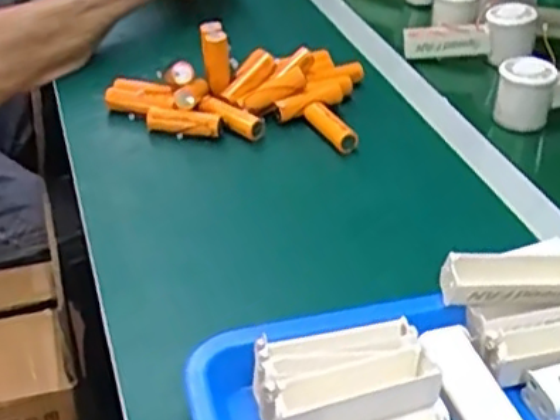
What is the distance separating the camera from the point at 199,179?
748mm

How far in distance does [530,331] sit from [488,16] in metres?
0.579

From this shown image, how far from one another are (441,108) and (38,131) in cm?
75.2

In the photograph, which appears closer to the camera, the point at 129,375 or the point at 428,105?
the point at 129,375

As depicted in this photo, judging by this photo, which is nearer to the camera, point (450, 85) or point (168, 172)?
point (168, 172)

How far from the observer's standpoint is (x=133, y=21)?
3.660 ft

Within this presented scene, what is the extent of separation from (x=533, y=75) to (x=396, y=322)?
0.430 meters

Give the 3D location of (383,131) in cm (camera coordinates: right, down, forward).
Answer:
(10.5, -8.0, 82.0)

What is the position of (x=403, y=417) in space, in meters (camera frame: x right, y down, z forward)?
(0.071, 0.119, 0.455)

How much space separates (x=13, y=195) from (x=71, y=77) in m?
0.218

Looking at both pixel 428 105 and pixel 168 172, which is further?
pixel 428 105

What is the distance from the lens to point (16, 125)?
144.6 centimetres

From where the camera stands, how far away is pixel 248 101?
844 mm

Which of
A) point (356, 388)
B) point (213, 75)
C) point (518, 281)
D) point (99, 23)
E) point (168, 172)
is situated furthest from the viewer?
point (99, 23)

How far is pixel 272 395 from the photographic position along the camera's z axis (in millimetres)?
432

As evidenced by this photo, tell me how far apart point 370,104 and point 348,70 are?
0.056 m

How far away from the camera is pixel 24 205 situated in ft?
3.629

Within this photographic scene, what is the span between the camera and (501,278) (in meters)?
0.532

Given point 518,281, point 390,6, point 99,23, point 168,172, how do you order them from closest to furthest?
point 518,281 < point 168,172 < point 99,23 < point 390,6

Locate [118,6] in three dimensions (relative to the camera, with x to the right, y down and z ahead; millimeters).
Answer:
(-208, -263, 1069)

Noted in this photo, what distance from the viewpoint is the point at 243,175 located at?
762mm

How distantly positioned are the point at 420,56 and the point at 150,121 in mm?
370

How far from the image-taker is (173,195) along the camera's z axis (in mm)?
721
